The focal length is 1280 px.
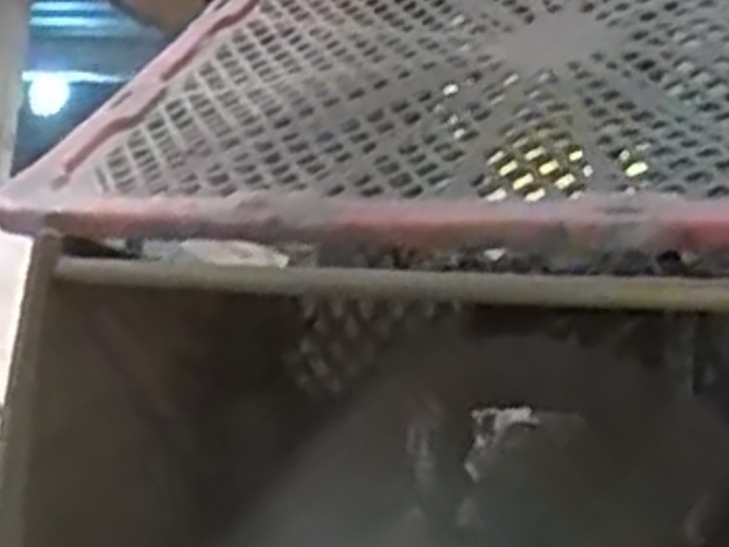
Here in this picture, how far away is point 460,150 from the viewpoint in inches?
23.05

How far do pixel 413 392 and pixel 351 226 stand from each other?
0.227 metres

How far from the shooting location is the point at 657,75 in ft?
1.960

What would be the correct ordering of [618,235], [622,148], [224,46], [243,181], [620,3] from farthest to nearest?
[224,46] > [620,3] > [243,181] > [622,148] > [618,235]

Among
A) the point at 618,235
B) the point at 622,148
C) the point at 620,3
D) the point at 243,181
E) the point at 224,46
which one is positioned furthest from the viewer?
the point at 224,46

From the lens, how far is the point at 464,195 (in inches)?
21.72

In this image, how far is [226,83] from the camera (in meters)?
0.716

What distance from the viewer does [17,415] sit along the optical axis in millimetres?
600

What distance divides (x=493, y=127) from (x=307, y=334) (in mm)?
246

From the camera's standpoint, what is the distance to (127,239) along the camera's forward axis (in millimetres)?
585

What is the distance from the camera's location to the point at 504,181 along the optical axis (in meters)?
0.551

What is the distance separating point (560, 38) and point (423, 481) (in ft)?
0.872

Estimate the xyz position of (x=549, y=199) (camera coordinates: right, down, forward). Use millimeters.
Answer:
(76, -30, 517)

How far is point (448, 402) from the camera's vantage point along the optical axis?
734 millimetres

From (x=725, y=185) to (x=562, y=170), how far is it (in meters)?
0.075

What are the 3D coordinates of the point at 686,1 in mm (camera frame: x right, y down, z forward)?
(166, -140, 643)

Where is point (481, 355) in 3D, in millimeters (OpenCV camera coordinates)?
(66, 46, 715)

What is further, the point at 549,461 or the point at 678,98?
the point at 549,461

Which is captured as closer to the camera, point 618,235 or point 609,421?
point 618,235

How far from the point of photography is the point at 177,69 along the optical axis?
28.92 inches

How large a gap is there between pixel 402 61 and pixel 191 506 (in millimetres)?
269

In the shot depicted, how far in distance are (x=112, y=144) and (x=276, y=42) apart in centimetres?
12.0

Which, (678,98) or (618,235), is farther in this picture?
(678,98)
